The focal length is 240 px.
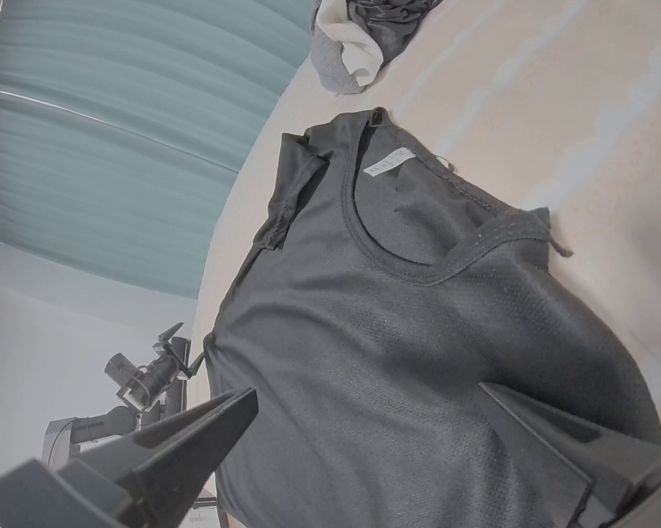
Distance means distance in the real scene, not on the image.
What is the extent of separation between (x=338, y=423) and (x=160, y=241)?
91.09 inches

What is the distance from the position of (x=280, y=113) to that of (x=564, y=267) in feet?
3.071

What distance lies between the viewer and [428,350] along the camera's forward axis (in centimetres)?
9.7

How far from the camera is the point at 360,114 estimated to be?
21.1 cm

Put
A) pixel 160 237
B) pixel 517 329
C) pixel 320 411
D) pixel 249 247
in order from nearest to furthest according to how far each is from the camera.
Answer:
1. pixel 517 329
2. pixel 320 411
3. pixel 249 247
4. pixel 160 237

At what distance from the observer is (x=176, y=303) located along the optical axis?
236.2 cm

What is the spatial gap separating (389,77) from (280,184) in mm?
178

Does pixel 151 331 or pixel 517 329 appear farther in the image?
pixel 151 331

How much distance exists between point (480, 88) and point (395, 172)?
80 millimetres

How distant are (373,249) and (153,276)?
106.13 inches

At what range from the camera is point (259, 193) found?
550 mm

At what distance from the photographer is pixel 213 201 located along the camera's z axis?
172.4 centimetres

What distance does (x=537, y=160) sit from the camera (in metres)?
0.078

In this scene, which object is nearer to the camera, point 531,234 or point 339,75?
point 531,234

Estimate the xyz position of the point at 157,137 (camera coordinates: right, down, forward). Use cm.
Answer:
(-113.7, -80.9, 127.9)

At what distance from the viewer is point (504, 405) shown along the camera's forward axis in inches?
2.26

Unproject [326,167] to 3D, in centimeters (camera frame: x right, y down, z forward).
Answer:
(-0.5, -10.3, 24.9)

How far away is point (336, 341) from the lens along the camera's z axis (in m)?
0.150

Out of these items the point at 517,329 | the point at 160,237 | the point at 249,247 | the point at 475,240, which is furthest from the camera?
the point at 160,237

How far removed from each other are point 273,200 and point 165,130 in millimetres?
1569

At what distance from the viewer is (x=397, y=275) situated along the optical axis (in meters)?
0.125

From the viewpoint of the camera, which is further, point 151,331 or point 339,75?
point 151,331

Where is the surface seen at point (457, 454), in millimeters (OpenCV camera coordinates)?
(50, 78, 72)
